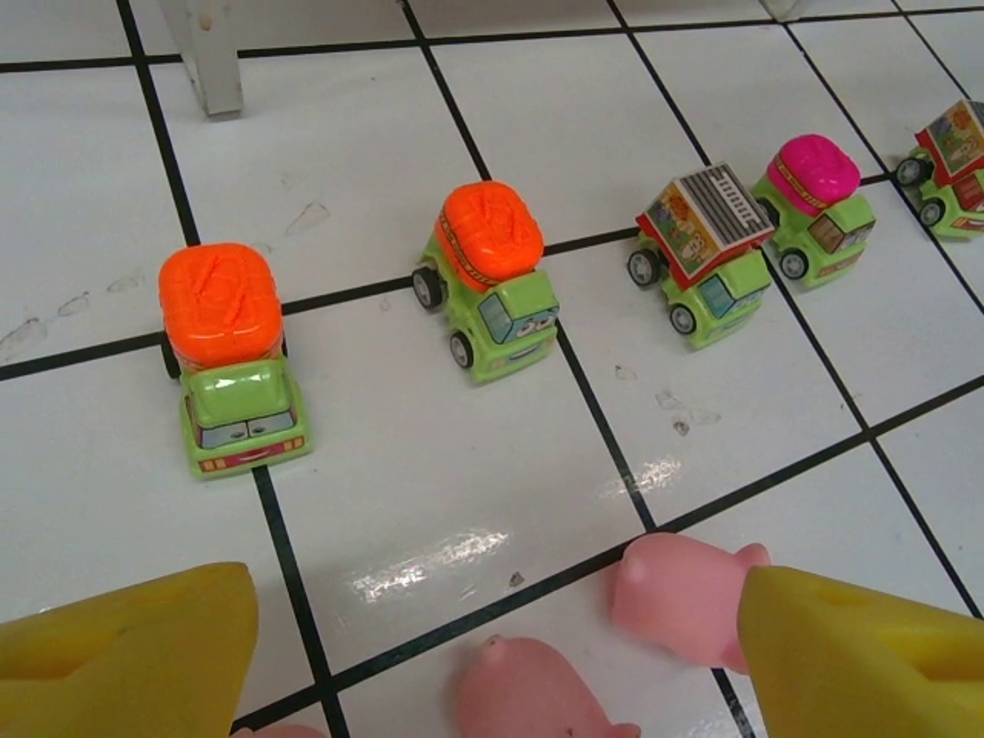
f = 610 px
Suppose the white shelf leg seen at (200, 23) is rotated so it points at the pink pig seen at (678, 585). Does it then point right or left in the camera's view?
right
After flipping this image so top swaps with bottom, is the white shelf leg seen at (200, 23) on the right or left?
left
In image coordinates where y increases downward, which object has the smaller y value: the white shelf leg seen at (200, 23) or the pink pig seen at (678, 585)?
the white shelf leg
